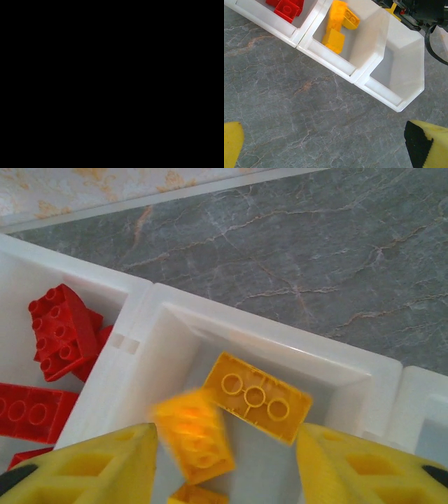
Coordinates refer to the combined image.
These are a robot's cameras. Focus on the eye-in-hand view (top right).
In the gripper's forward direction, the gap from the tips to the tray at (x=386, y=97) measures 0.19 metres.
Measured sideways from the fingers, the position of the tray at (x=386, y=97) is 0.12 metres to the right.
